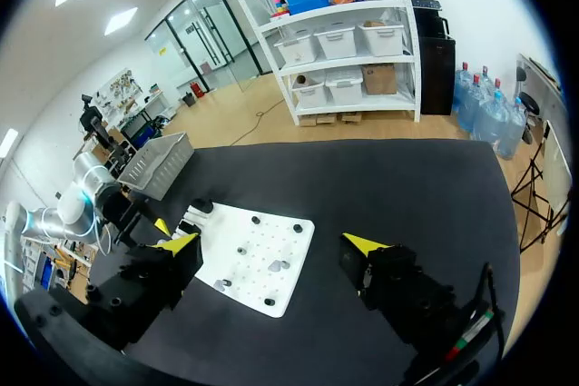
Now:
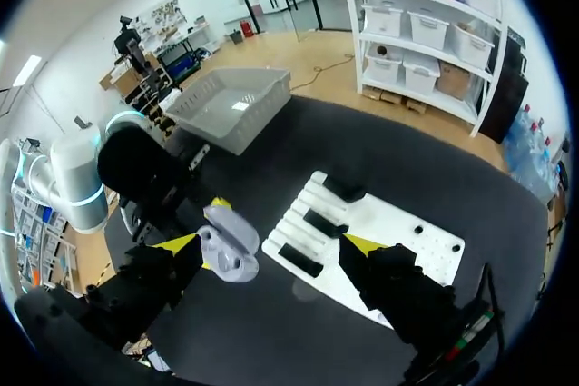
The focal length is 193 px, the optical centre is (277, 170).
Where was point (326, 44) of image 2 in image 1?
[266, 87]
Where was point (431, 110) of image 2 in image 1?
[368, 115]
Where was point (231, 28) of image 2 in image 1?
[183, 91]
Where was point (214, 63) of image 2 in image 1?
[172, 129]
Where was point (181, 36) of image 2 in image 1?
[139, 107]
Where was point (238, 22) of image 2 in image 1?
[188, 84]
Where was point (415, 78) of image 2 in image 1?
[341, 92]
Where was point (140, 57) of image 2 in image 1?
[104, 134]
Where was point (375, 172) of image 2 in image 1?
[232, 188]
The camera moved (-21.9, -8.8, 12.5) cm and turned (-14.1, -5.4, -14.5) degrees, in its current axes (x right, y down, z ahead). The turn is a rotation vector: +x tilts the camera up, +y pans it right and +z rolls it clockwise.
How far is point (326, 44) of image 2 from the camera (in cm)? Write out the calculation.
In image 1: (266, 87)
Lens distortion: too large to triangulate
Depth by eye ~ 228.2 cm
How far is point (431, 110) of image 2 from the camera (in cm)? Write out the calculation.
In image 1: (368, 115)
Lens distortion: too large to triangulate
Depth by eye ~ 119.1 cm
